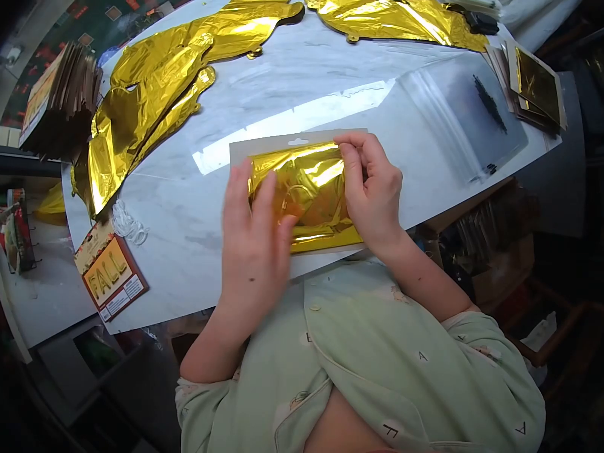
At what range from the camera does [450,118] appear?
11.06 inches

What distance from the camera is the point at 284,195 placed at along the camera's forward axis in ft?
0.952

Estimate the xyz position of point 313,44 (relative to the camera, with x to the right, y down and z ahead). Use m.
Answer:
(0.014, -0.284, 0.280)

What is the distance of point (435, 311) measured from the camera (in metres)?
0.277

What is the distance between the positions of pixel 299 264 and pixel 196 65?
14.08 inches

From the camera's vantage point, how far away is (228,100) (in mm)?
293

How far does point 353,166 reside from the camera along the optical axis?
0.249 meters

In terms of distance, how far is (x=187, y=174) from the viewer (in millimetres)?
304

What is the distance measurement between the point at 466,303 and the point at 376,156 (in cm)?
27.5

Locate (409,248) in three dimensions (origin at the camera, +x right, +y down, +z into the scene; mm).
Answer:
(133, 28, 266)

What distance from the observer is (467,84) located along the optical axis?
10.76 inches

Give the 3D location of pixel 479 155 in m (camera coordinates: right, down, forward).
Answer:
(0.291, -0.115, 0.285)

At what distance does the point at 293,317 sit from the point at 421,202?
0.763ft

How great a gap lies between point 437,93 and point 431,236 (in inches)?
16.87

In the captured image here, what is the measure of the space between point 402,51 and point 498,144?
0.235 metres

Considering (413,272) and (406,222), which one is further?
(406,222)

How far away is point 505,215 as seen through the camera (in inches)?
22.58

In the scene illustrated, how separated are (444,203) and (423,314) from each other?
0.539 ft

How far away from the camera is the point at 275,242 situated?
23.7cm
